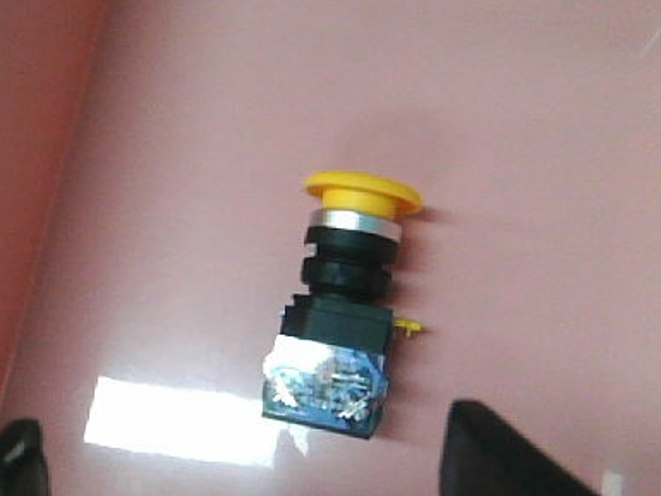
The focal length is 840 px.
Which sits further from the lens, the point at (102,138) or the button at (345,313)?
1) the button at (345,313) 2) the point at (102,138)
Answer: 2
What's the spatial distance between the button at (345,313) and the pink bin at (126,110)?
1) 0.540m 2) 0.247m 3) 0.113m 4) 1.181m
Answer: 3
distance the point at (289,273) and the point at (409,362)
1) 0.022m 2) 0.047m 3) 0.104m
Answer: 2
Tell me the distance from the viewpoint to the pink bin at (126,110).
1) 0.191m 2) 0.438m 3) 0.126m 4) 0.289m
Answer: 4
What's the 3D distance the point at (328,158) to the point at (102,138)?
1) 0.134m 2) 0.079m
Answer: 2
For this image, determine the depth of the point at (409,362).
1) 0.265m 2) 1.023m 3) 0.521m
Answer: 1
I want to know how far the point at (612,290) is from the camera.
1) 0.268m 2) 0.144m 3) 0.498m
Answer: 1
